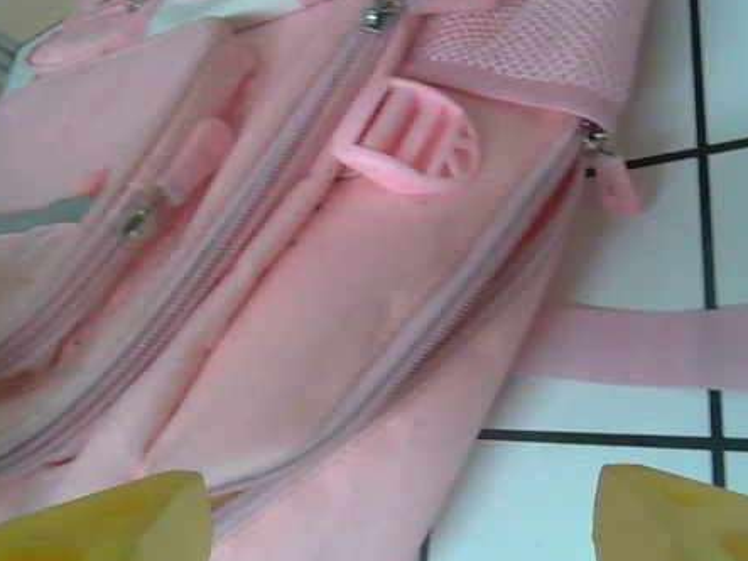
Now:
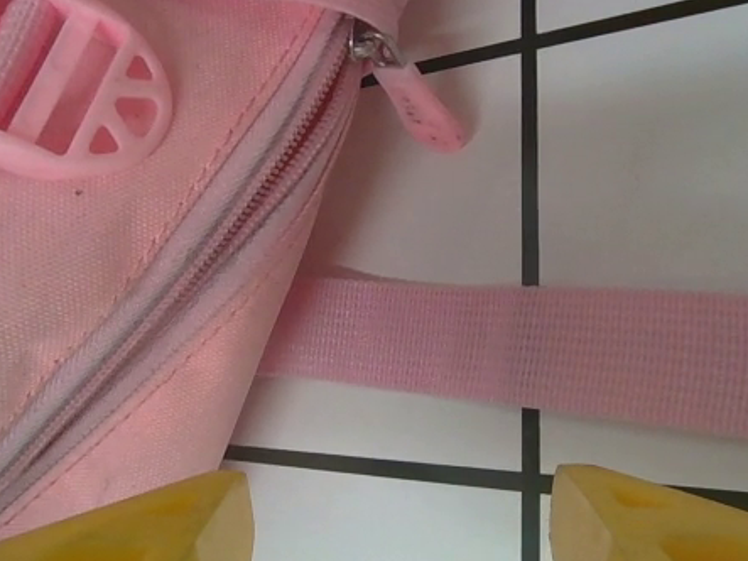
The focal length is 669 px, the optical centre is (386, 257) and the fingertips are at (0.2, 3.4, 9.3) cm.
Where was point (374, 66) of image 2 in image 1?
[596, 158]
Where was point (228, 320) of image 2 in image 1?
[503, 321]
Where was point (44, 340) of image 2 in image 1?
[396, 300]
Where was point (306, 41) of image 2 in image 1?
[560, 131]
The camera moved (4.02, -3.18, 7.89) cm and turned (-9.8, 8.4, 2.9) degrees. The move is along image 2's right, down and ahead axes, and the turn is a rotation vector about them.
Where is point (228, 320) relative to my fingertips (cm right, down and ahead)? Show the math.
Match in image 1: (503, 321)
Lens distortion: small
Corrected for the turn = (503, 321) rotated by (9.8, -8.4, -2.9) degrees = (404, 203)
Disparity in x = 404 - 228 = 176 px
Pixels from centre = 404 - 386 = 18 px
Depth = (focal length * move right - pixels from centre * move ahead) / disparity = (669 * 4.02 - 18 * 7.89) / 176 = (2689.38 - 142.02) / 176 = 2547.36 / 176 = 14.5 cm
Right of the camera = (x - centre x) * depth / focal length = (228 - 386) * 14.5 / 669 = -3.4 cm
Down from the camera = (y - centre y) * depth / focal length = (320 - 257) * 14.5 / 669 = 1.4 cm
From the fingertips = (right, down, depth) - fingertips = (-3.4, 1.4, 14.5) - (0.2, 3.4, 9.3) = (-3.6, -2.0, 5.2) cm
Between the fingers? no
